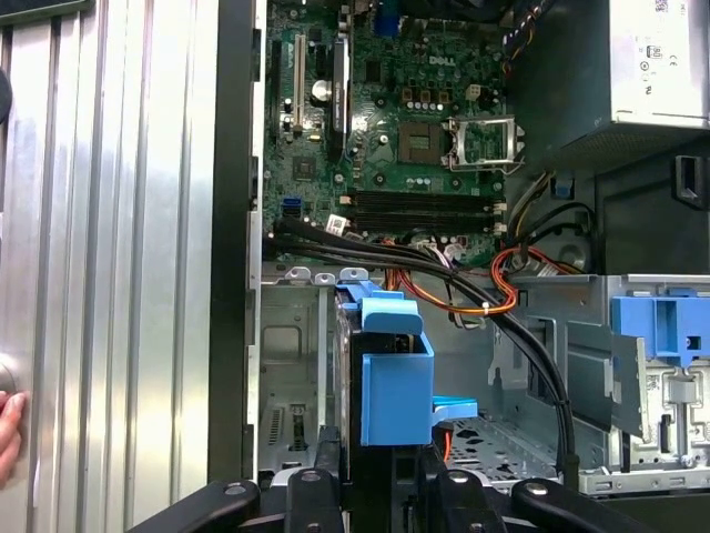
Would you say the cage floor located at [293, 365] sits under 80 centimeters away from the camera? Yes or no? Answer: Yes
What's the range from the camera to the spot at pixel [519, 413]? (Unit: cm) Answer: 39.6 centimeters
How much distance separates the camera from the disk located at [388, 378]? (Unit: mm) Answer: 123 millimeters
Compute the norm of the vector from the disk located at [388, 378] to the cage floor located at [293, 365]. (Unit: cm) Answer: 30.2 centimeters
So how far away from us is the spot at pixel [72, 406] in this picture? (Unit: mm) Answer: 388 millimeters
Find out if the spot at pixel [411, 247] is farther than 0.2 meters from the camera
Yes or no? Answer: Yes
